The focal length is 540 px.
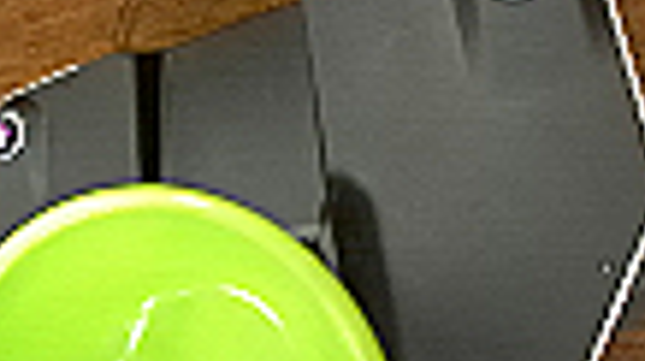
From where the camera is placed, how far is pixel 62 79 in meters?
0.580

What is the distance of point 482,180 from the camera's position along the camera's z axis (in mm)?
399

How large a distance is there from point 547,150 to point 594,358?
0.464 ft

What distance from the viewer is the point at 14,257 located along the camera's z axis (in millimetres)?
146

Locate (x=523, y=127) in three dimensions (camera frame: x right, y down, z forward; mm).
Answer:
(145, -38, 397)

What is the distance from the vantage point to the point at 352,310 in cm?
14.7

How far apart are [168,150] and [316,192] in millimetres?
181

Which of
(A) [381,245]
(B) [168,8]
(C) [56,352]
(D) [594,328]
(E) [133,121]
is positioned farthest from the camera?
(B) [168,8]

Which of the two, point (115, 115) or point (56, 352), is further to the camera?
point (115, 115)

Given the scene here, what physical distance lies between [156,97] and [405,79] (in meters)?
0.276

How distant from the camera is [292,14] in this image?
21.12 inches

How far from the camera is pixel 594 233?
0.363 meters

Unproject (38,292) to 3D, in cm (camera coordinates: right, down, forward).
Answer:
(-8.4, 3.3, 15.3)

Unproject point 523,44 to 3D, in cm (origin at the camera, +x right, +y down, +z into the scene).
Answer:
(14.8, -10.1, 40.8)

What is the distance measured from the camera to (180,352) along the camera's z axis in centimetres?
16.4

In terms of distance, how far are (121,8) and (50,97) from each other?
1.045ft

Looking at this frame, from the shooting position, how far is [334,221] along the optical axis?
423 millimetres

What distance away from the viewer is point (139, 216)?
148 mm

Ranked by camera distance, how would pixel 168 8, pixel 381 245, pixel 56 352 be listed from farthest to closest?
pixel 168 8 → pixel 381 245 → pixel 56 352

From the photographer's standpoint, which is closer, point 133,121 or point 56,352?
point 56,352

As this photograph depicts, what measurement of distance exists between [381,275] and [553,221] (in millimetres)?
125

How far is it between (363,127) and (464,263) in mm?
133

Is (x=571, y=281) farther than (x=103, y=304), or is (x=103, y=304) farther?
(x=571, y=281)
